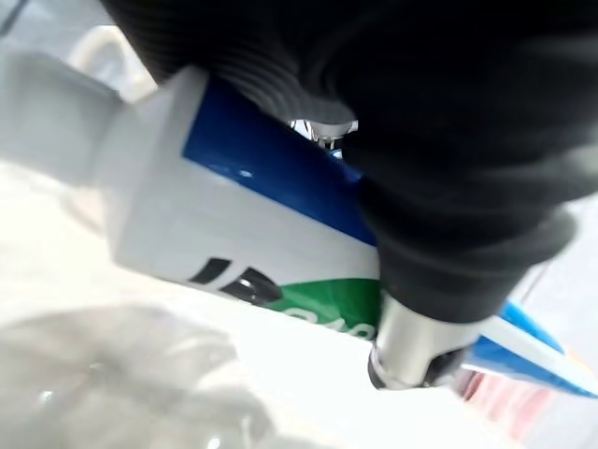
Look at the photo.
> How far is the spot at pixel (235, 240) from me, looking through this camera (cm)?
6.6cm
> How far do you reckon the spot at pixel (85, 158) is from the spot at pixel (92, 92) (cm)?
1.3cm
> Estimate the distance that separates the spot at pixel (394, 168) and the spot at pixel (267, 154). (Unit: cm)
2.6cm
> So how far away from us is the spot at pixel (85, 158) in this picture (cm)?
6.0cm
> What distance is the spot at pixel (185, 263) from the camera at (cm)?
6.6cm
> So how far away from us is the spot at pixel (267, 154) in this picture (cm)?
6.2cm
